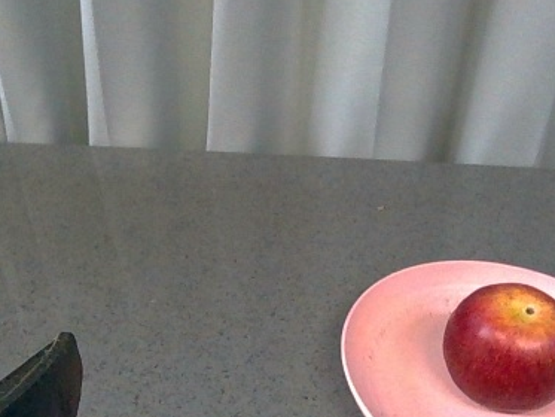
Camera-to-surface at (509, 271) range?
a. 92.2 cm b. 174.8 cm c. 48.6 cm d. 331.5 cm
c. 48.6 cm
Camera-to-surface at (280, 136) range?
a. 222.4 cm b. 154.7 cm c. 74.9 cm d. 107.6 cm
c. 74.9 cm
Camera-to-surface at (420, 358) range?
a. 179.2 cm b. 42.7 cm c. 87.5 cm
b. 42.7 cm
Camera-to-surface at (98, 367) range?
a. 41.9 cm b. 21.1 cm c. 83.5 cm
a. 41.9 cm
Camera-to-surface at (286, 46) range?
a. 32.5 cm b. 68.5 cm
b. 68.5 cm
